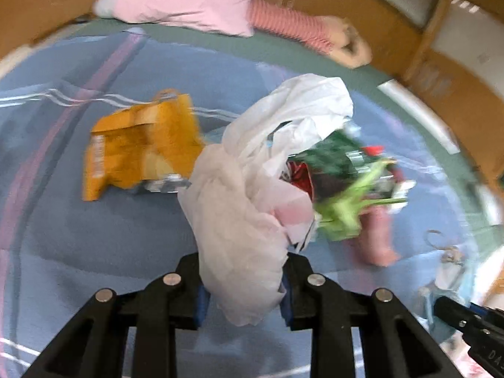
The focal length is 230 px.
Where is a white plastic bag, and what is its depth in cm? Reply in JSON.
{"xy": [234, 200], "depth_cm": 8.6}
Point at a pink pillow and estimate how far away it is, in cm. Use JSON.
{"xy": [164, 3], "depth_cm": 52.9}
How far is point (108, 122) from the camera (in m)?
0.173
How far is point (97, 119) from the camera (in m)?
0.234
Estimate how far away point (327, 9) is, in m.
1.004
